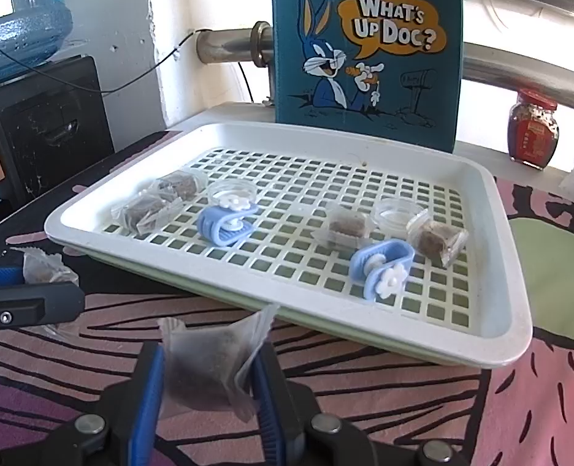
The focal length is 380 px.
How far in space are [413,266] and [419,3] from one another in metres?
0.352

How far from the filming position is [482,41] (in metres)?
1.252

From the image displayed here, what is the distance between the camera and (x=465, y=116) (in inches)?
55.68

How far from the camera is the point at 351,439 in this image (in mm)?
72

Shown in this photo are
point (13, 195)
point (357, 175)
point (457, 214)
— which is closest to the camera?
point (457, 214)

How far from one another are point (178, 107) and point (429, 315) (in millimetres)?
521

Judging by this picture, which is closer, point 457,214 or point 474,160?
point 457,214

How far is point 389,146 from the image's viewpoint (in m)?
0.358

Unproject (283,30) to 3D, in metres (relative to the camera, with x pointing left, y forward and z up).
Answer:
(-0.007, 0.458, 0.273)

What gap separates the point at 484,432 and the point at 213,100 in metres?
0.668

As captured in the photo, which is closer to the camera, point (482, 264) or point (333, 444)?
point (333, 444)

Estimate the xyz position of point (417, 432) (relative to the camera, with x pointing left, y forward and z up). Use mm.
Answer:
(-65, 150, -89)

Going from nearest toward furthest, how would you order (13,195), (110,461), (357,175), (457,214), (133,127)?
(110,461) → (457,214) → (357,175) → (13,195) → (133,127)

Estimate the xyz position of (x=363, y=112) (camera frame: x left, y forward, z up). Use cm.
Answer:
(-10.8, 48.3, 16.1)

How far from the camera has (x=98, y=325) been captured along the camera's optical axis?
19.7cm

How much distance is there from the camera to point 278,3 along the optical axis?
43.8cm

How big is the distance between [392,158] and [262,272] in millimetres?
204

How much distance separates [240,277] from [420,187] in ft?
0.742

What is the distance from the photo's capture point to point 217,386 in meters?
0.111

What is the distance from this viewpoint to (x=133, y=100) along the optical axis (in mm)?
544

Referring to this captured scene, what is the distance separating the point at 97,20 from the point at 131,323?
53.5 cm

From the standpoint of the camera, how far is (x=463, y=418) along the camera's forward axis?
15.4 centimetres

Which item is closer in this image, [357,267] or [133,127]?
[357,267]
